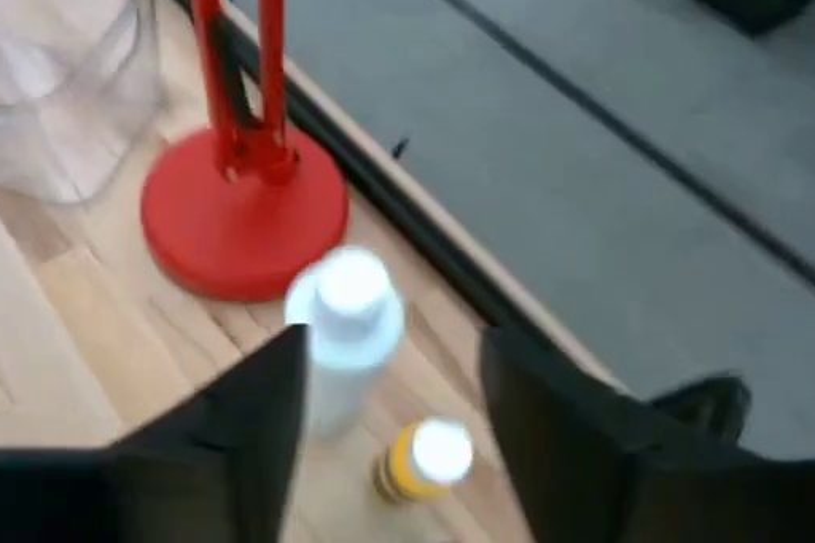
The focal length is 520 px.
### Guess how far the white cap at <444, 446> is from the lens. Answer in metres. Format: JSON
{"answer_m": 0.225}

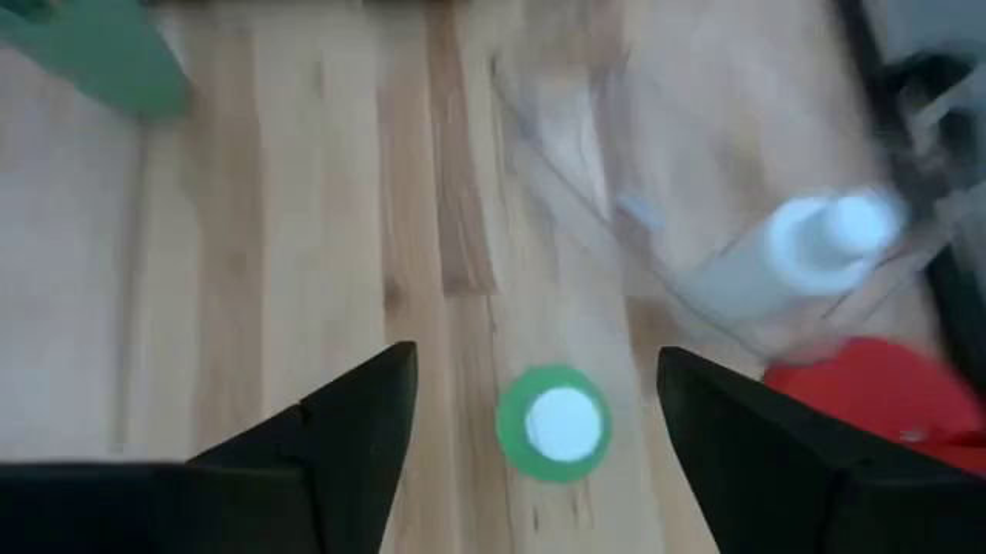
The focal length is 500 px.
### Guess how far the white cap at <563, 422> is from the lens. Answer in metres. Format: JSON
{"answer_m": 0.189}

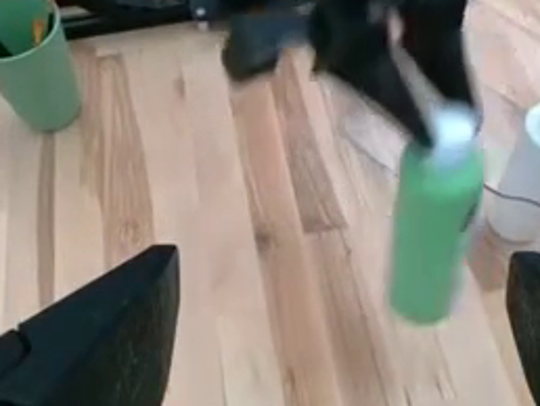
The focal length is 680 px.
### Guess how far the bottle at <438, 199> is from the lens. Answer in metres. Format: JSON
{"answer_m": 0.383}

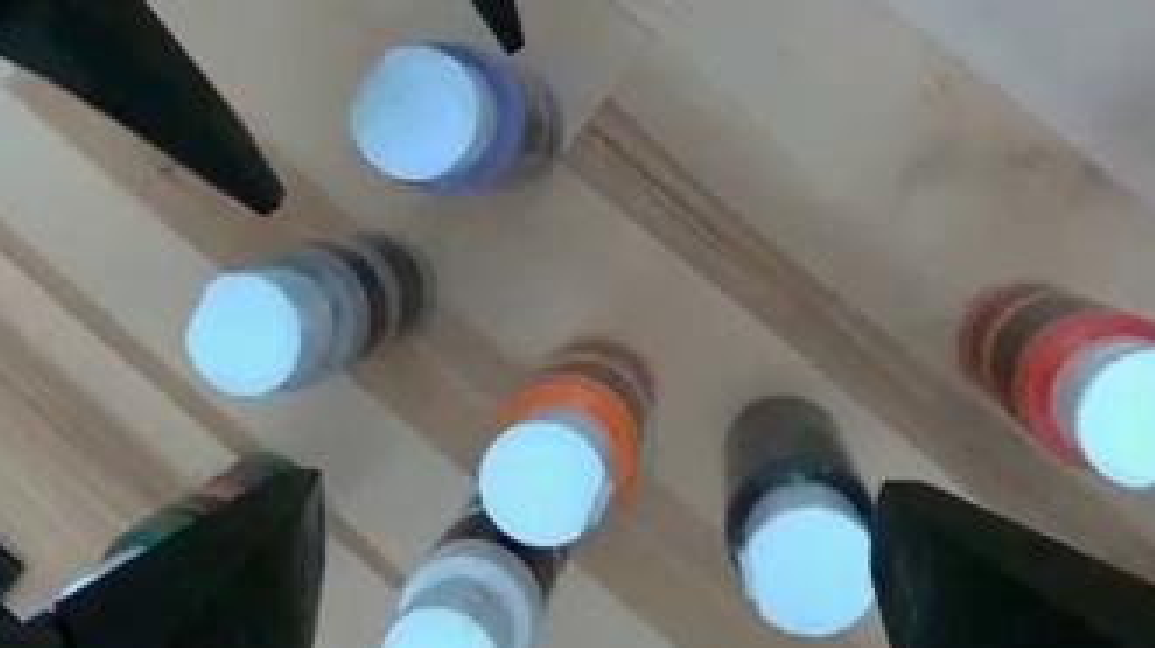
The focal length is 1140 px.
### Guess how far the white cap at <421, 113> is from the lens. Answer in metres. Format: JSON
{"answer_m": 0.229}

